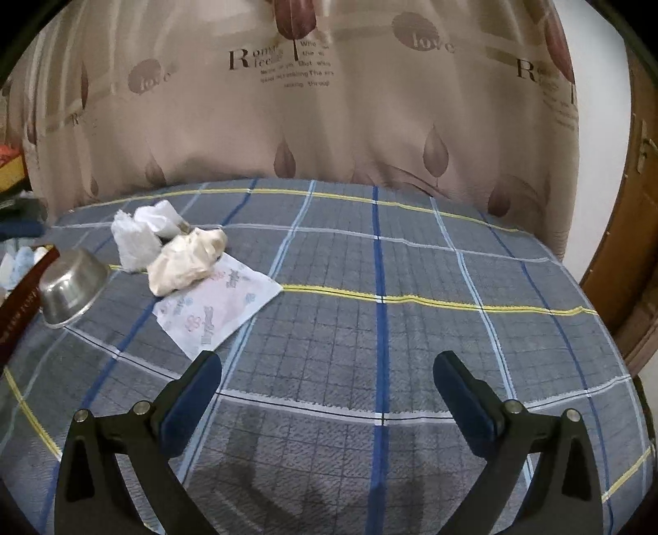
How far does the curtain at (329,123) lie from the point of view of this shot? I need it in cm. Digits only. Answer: 35
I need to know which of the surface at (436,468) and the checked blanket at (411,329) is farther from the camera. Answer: checked blanket at (411,329)
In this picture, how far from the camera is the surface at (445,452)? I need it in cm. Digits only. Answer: 11
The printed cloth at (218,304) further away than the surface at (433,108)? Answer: no
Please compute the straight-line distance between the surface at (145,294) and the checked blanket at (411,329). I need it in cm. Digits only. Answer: 25
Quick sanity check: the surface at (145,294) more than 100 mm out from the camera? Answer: yes
